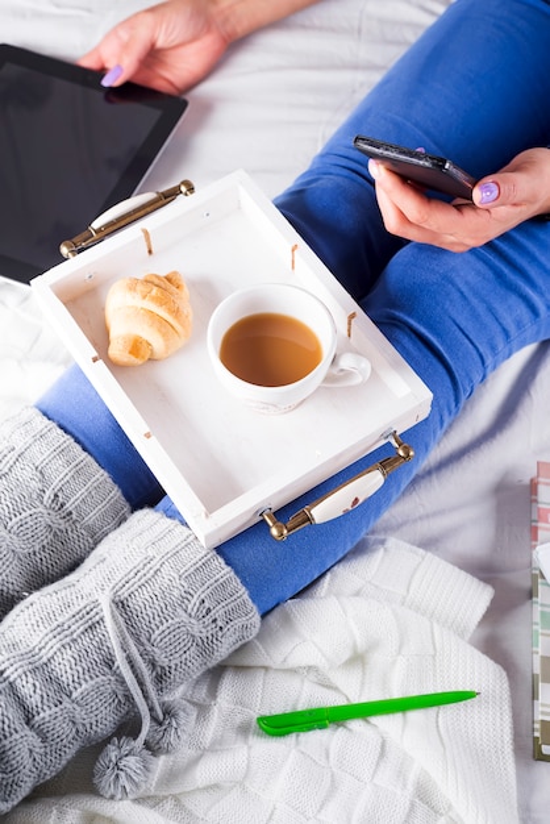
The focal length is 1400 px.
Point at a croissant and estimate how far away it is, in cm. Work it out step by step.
Location: (148, 317)
Endpoints: (113, 362), (180, 275)
Size in the image = sqrt((180 - 113)^2 + (362 - 275)^2) = 110 px
True size: about 7.1 cm
Depth = focal length * true size / size in the image = 1400 * 7.1 / 110 = 90.4 cm
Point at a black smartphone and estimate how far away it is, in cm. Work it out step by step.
Location: (420, 167)
Endpoints: (354, 140), (471, 188)
Size in the image = sqrt((471 - 354)^2 + (188 - 140)^2) = 126 px
True size: about 7.9 cm
Depth = focal length * true size / size in the image = 1400 * 7.9 / 126 = 87.8 cm
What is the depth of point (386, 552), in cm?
99.7
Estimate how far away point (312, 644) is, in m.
0.943
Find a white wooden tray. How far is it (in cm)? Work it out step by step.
Location: (187, 388)
Endpoints: (120, 234), (325, 475)
Size in the image = sqrt((325 - 120)^2 + (475 - 234)^2) = 316 px
True size: about 20.5 cm
Depth = focal length * true size / size in the image = 1400 * 20.5 / 316 = 90.8 cm
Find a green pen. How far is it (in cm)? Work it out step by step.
Location: (357, 711)
Endpoints: (259, 727), (478, 693)
Size in the image = sqrt((478 - 259)^2 + (727 - 693)^2) = 222 px
True size: about 14.6 cm
Depth = focal length * true size / size in the image = 1400 * 14.6 / 222 = 92.1 cm
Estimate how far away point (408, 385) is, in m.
0.897
